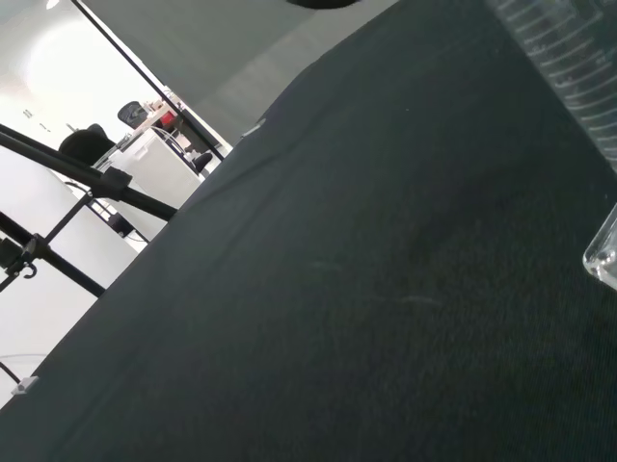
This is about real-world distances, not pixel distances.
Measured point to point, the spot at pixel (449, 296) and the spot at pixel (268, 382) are 8.8 centimeters apart.
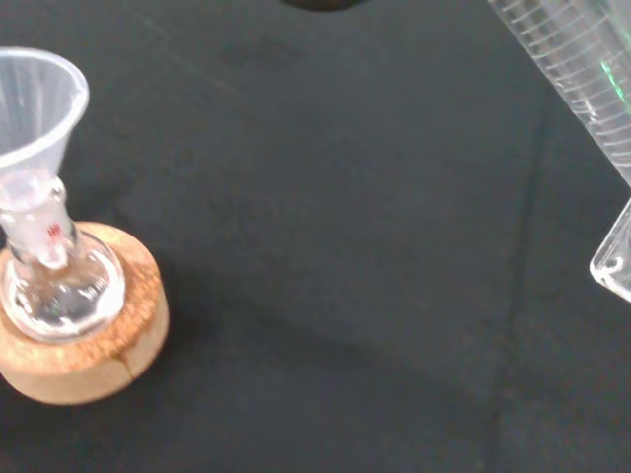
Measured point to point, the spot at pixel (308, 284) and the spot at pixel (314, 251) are 2.3 centimeters apart.
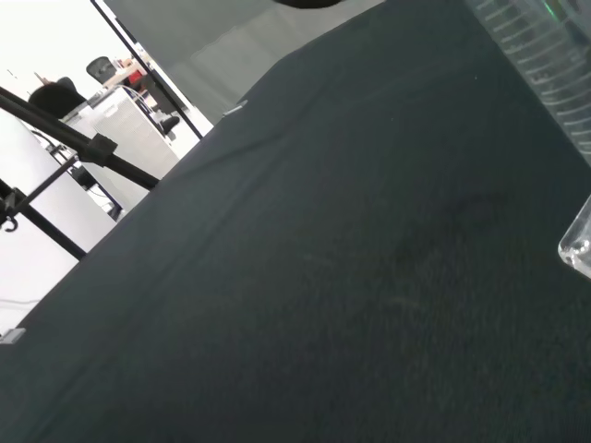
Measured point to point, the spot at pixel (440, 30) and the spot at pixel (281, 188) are 22.7 centimeters apart.
